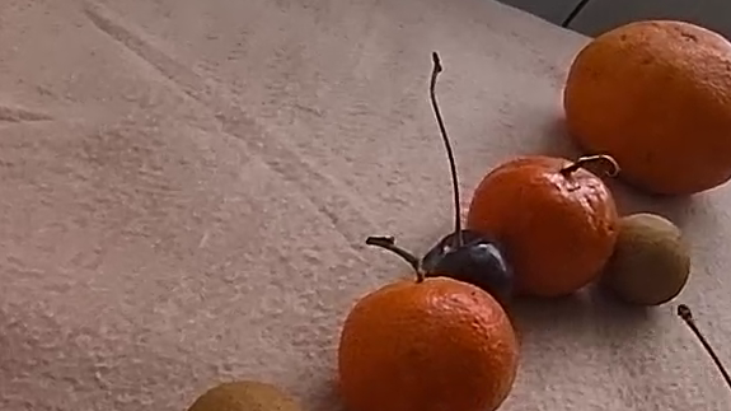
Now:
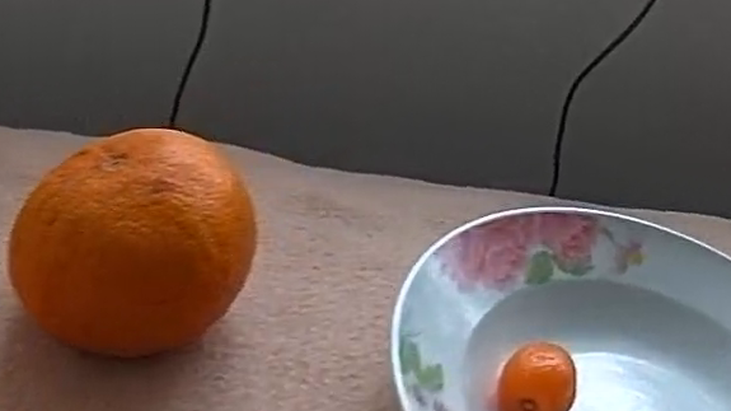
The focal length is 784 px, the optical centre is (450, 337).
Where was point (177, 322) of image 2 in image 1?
[712, 171]
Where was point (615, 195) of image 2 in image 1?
out of view
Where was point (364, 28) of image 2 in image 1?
out of view
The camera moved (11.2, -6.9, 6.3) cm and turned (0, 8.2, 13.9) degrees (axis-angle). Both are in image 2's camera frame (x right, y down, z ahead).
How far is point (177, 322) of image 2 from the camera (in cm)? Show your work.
In image 1: (712, 171)
Lens distortion: too large to triangulate
Depth ~ 20.5 cm
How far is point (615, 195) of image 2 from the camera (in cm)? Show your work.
In image 1: out of view, so can't triangulate
Depth ~ 52.6 cm
